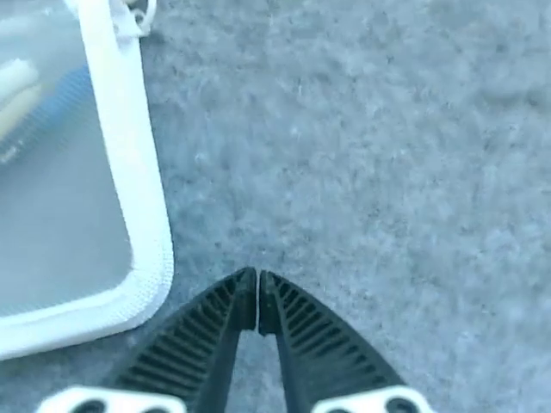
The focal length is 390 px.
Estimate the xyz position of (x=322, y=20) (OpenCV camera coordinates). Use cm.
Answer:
(1.5, -7.7, 16.1)

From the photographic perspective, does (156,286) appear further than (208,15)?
No

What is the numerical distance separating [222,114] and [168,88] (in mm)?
25

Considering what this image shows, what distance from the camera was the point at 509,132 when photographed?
14.8 centimetres

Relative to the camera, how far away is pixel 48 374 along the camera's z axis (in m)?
0.135

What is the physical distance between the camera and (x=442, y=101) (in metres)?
0.152

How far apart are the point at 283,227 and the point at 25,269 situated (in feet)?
0.313

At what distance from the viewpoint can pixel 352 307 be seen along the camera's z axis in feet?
0.450

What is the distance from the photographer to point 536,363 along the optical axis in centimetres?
13.1

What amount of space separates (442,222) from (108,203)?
0.405ft

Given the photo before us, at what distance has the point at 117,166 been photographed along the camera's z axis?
0.121 meters

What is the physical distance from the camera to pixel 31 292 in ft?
0.456

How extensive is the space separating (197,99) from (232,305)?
8.7 cm

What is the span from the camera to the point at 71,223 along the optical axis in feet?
0.474

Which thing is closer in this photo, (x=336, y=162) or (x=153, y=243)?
(x=153, y=243)

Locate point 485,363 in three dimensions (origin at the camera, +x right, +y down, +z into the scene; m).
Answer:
(0.068, 0.053, 0.132)

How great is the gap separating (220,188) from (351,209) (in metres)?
0.050

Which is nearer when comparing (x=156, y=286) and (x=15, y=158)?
(x=156, y=286)

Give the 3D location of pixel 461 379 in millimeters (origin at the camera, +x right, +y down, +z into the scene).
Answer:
(60, 58, 132)

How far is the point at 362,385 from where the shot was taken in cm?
7.9

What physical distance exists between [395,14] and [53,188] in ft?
0.499
